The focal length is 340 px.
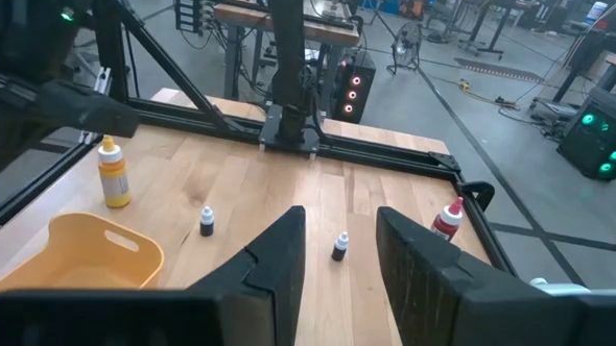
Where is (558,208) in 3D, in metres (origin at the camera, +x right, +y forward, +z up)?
(1.914, 2.585, -0.276)

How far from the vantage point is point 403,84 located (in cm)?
432.0

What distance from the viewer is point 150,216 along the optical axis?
502 mm

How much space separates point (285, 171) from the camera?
2.179ft

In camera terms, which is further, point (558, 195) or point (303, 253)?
point (558, 195)

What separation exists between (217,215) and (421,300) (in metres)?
0.489

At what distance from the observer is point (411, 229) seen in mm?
86

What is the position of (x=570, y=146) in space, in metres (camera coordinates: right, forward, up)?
(2.633, 3.386, 0.267)

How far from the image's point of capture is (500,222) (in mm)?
2298

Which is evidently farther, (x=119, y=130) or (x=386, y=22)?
(x=386, y=22)

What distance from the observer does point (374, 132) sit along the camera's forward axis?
876 millimetres

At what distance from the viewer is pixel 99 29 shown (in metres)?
0.605

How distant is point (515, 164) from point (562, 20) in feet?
9.402

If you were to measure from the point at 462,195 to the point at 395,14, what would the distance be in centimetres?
543.5

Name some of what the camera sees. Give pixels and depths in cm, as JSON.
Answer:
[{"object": "yellow bottle", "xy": [112, 173], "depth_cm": 46.8}]

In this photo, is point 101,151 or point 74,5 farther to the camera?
point 101,151

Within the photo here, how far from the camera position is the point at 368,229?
0.570 meters

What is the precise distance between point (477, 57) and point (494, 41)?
0.394 m
